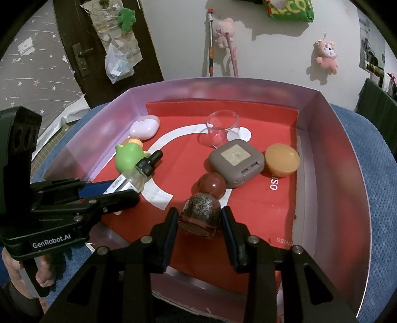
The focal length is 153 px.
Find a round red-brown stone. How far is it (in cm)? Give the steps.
Pixel: (212, 185)
Opposite edges: (199, 179), (225, 189)
Size in pixels = sqrt((225 - 199)^2 + (189 - 179)^2) = 28 px
True size ≈ 2.5 cm
Depth = focal length * true size / size in pixels = 153 * 2.5 / 28 = 13.7 cm
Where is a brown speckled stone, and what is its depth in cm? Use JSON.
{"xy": [201, 216], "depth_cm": 10.3}
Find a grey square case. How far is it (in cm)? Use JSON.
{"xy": [235, 161], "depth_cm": 14.1}
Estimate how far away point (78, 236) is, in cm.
6.8
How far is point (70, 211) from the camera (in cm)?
8.0
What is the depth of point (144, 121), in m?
0.216
